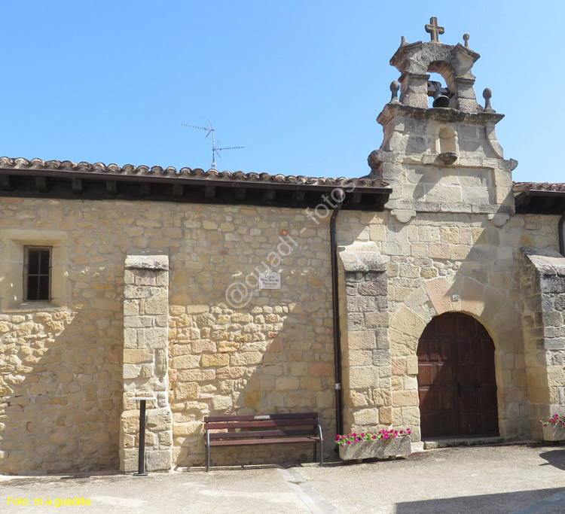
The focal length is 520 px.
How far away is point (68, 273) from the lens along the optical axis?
7125 millimetres

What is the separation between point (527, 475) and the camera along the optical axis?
604 centimetres

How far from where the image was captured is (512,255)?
8.49 m

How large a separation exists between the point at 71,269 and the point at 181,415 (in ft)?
8.20

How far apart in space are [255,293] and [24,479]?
12.1 feet

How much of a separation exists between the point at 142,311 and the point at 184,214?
158 cm

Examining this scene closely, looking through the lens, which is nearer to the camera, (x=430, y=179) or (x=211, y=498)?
(x=211, y=498)

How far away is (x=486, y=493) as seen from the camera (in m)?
5.39

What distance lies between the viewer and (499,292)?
832 cm

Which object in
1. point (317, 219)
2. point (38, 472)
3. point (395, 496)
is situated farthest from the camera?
point (317, 219)

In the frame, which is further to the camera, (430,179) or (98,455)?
(430,179)

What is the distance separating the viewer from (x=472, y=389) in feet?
26.8

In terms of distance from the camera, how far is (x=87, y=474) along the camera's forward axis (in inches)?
259

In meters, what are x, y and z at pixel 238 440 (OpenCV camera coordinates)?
(-0.60, 2.51, 7.14)

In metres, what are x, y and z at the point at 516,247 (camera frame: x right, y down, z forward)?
(3.82, -0.16, 8.54)

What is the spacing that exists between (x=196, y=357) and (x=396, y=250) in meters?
3.42

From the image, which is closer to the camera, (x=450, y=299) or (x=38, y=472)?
(x=38, y=472)

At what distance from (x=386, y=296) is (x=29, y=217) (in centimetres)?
506

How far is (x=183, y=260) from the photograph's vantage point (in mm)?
7441

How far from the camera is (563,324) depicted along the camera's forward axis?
7953 mm

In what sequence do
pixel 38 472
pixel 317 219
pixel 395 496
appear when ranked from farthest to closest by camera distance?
pixel 317 219 > pixel 38 472 > pixel 395 496

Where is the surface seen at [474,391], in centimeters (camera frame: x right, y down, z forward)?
(300, 211, 818)

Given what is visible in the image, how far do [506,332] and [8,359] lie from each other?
7204mm
